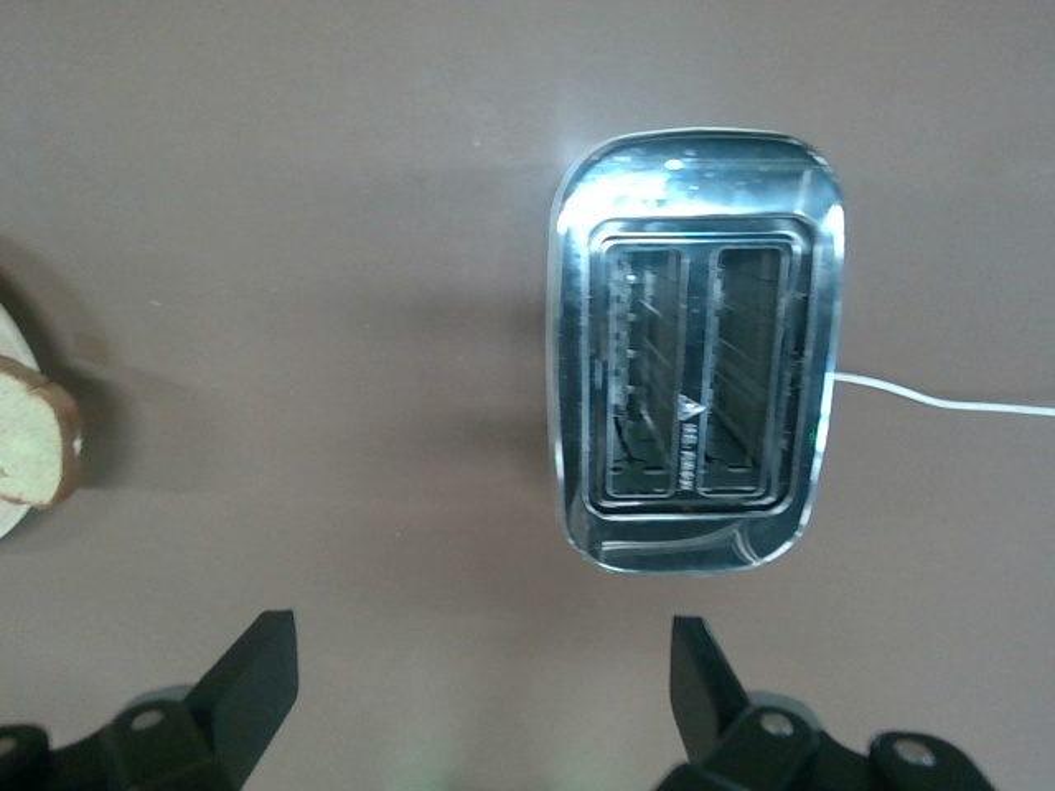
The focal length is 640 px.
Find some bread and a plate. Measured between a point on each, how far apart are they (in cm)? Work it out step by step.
Bread: pixel (38, 411), depth ≈ 47.7 cm
Plate: pixel (12, 341), depth ≈ 49.5 cm
Offset across the image ≈ 6.4 cm
Depth offset = 49.5 − 47.7 = 1.8 cm
Distance = √(offset across the image² + depth offset²) = √(6.4² + 1.8²) = 6.6 cm
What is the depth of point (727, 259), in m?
0.347
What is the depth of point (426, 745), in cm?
64.4
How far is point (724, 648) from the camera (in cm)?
60.9
